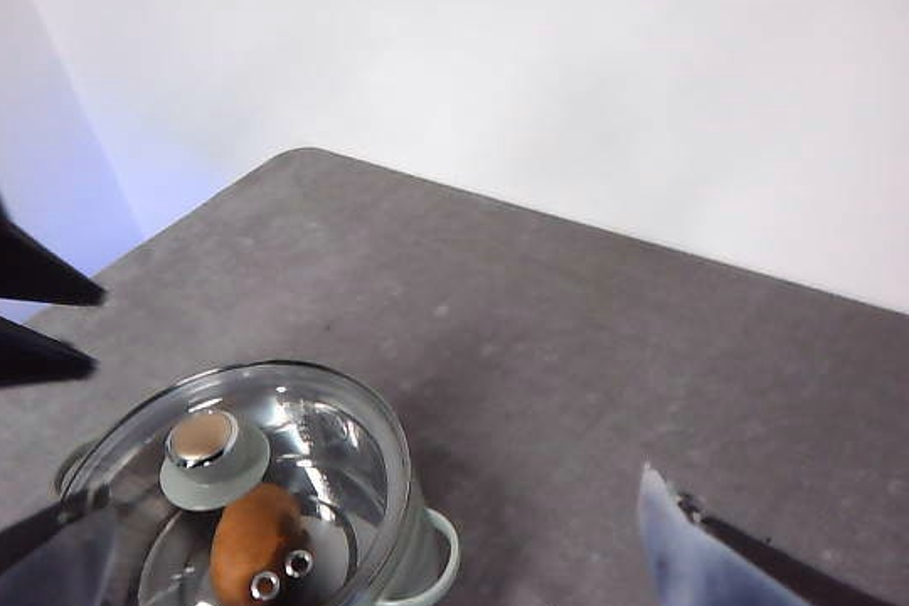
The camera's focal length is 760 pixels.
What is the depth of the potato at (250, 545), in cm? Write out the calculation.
Physical size ~ 5.0 cm
Edges: (216, 530), (284, 560)
Size in the image = sqrt((284 - 216)**2 + (560 - 530)**2) = 74 px
Distance from the camera = focal length * physical size / size in the image = 760 * 5.0 / 74 = 51.4 cm
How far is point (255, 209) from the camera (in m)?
0.994
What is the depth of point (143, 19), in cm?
114.9
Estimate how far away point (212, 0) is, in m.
1.030
